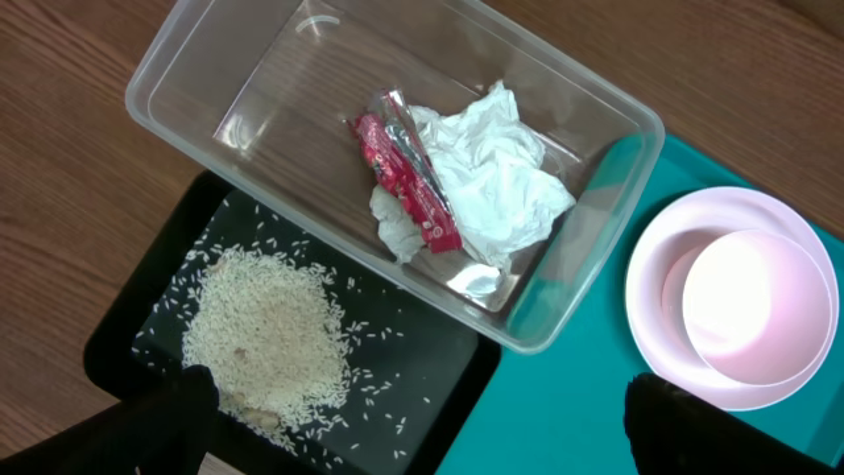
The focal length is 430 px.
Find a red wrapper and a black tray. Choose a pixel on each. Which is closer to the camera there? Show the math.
Red wrapper: pixel (410, 178), depth ≈ 32.3 cm
Black tray: pixel (422, 356), depth ≈ 36.1 cm
Depths: 32.3 < 36.1
Answer: red wrapper
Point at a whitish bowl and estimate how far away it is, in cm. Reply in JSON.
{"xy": [752, 304], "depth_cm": 37.1}
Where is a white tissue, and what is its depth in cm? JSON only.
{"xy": [495, 173], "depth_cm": 34.4}
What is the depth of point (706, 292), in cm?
37.1
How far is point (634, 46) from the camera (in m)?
0.396
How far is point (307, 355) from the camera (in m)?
0.354
